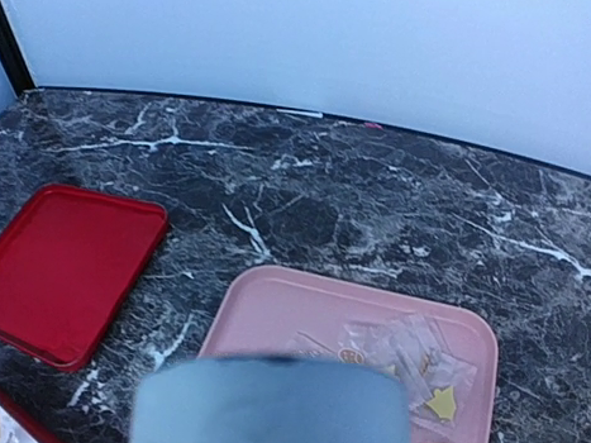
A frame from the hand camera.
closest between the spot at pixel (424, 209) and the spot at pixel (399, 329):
the spot at pixel (399, 329)
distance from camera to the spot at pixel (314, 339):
32.3 centimetres
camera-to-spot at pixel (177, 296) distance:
35.6 centimetres
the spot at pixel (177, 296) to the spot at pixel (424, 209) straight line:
24.7 centimetres
